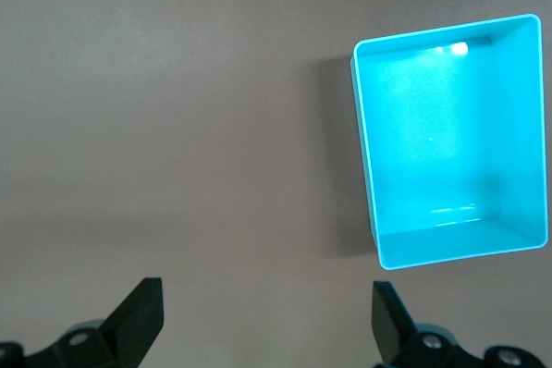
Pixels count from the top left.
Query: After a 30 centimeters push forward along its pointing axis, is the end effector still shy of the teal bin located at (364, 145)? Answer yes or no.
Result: Yes.
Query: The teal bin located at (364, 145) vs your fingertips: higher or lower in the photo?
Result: Higher.
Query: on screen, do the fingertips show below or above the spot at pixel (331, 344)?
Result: Above.
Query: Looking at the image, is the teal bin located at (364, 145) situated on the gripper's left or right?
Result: right
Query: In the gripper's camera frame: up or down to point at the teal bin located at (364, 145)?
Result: up
